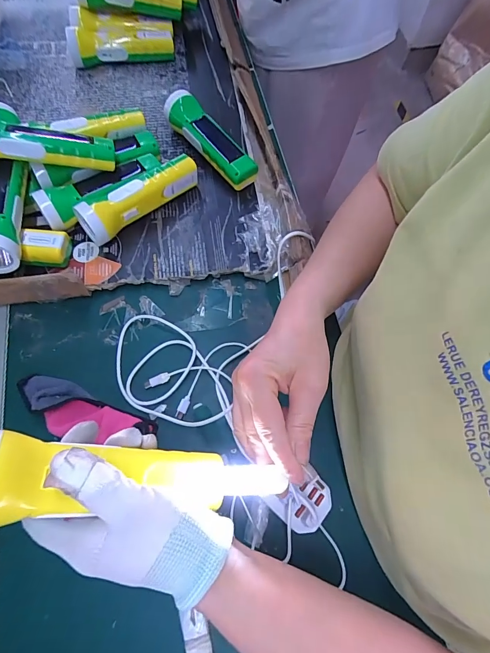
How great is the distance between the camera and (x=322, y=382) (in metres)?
0.265

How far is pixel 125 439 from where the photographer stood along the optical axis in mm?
250

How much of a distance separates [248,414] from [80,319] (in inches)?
10.59

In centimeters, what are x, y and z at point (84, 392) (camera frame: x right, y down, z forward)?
(-17.8, 7.3, 38.9)

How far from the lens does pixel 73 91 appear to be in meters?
0.579

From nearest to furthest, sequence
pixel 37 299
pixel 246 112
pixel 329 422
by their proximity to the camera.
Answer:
pixel 329 422 < pixel 37 299 < pixel 246 112

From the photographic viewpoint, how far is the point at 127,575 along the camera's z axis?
207 mm

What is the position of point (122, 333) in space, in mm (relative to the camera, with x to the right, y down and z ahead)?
(-147, 9, 421)

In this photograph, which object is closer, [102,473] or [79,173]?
[102,473]

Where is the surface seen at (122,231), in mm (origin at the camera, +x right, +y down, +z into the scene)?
(-162, -125, 462)

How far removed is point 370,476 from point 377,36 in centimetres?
65.9

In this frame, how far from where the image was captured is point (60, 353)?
1.348 feet

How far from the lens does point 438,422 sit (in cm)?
22.4

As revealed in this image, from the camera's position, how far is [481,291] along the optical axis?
20.6 centimetres

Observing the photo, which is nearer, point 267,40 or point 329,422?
point 329,422

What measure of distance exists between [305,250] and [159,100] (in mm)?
368

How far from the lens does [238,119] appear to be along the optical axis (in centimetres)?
56.7

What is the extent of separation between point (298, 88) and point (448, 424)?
2.246 ft

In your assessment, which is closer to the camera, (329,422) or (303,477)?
(303,477)

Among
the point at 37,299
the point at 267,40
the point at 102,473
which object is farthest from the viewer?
the point at 267,40

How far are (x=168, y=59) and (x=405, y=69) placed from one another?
174.8 centimetres

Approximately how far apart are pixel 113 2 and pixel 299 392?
2.310 ft

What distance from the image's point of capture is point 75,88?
58.1cm
